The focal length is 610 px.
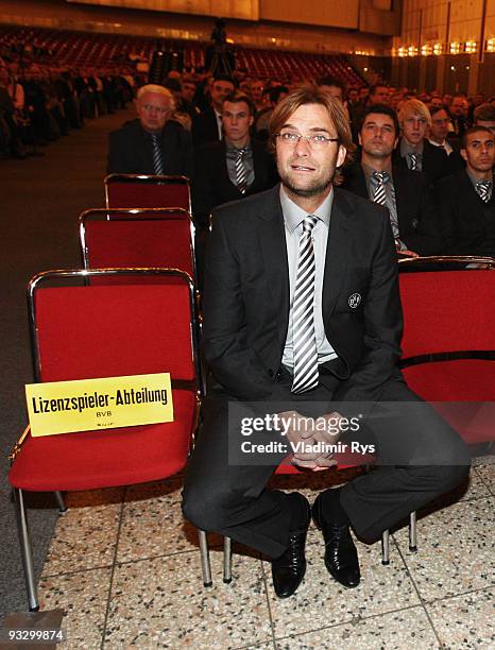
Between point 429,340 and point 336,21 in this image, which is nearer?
point 429,340

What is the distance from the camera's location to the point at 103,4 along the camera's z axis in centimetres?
2402

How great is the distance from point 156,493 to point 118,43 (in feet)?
87.4

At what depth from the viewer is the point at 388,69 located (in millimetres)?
28422

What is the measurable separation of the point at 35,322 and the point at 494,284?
1.72 metres

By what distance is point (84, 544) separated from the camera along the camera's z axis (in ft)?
7.02

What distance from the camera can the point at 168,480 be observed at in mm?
2494

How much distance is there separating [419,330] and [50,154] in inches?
464

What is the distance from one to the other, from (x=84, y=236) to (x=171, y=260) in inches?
20.4

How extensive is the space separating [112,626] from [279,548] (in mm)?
545

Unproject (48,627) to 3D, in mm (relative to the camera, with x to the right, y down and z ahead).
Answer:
(-590, 895, 1800)

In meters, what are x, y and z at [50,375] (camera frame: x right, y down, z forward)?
(-0.72, 0.18, 2.21)

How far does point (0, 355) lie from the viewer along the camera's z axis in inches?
142

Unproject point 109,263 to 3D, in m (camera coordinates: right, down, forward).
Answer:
(-0.69, -0.31, 3.07)

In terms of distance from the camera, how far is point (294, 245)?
199 centimetres

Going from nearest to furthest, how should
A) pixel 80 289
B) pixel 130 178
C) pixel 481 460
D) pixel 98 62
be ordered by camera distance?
pixel 80 289 → pixel 481 460 → pixel 130 178 → pixel 98 62

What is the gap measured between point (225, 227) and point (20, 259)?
403 cm

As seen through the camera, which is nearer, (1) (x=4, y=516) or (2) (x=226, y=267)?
(2) (x=226, y=267)

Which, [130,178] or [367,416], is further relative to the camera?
[130,178]

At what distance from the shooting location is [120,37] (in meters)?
25.5

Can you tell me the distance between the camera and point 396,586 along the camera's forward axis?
1942 millimetres

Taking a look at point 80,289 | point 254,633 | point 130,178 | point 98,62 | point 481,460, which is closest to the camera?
point 254,633

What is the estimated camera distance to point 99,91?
20.4m
